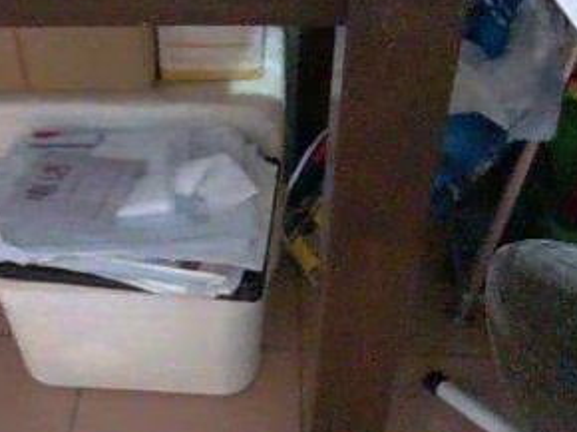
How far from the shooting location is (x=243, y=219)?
0.853 metres

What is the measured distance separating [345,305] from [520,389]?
18.93 inches

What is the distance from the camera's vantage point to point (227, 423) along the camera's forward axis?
3.155 feet

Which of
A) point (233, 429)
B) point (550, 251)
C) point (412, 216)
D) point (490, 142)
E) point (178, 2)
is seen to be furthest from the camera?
point (233, 429)

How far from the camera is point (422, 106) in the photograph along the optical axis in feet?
1.509

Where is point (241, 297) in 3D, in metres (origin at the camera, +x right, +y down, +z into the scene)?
(-0.048, 0.083, 0.818)

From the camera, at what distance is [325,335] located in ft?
1.982

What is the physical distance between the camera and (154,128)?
3.118 ft

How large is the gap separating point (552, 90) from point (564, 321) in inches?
28.96

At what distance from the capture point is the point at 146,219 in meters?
0.844

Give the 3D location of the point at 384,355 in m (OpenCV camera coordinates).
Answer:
(0.069, 0.103, 0.609)

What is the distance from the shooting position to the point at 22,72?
954 mm

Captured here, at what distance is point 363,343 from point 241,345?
33.3 centimetres

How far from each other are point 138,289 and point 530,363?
75.4 cm

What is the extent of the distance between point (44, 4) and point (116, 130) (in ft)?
1.754

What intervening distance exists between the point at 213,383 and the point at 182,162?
10.52 inches

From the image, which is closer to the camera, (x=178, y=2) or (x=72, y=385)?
(x=178, y=2)

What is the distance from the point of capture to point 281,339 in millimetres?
1061

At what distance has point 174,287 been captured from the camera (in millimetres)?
819

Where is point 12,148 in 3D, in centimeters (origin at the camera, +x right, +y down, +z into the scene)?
(-32.8, -8.0, 93.1)

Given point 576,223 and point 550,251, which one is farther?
point 576,223

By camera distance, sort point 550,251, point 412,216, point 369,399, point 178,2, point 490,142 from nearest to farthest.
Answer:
point 550,251
point 178,2
point 412,216
point 369,399
point 490,142

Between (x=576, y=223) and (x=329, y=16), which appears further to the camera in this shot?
(x=576, y=223)
